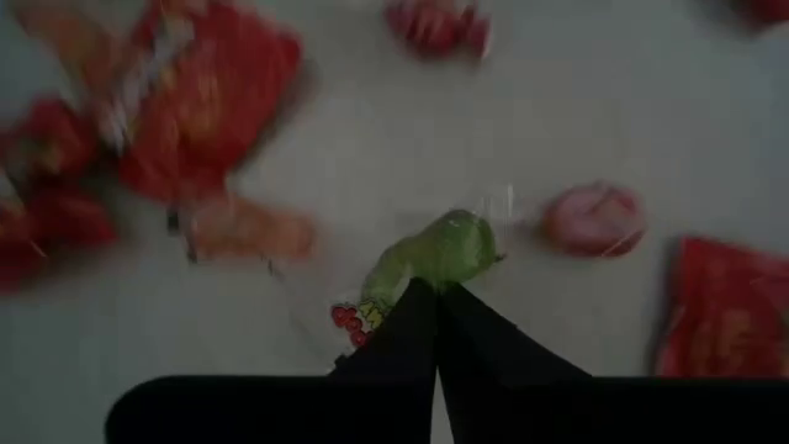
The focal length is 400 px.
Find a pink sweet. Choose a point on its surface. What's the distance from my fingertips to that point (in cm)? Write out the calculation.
Where the fingertips would meet: at (436, 292), depth ≈ 10.9 cm
Pink sweet: at (594, 220), depth ≈ 13.4 cm
Forward = object depth - fingertip depth = 13.4 - 10.9 = 2.5 cm
Right of the fingertips ≈ 5.5 cm
Down from the fingertips ≈ -2.0 cm
Distance = sqrt(forward^2 + right^2 + down^2) = sqrt(2.5^2 + 5.5^2 + (-2.0)^2) = 6.4 cm
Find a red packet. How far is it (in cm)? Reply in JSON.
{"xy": [727, 315], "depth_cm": 14.1}
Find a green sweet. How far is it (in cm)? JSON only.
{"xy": [432, 257], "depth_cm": 10.8}
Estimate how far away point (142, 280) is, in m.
0.158
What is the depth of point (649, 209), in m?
0.157
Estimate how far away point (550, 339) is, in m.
0.154
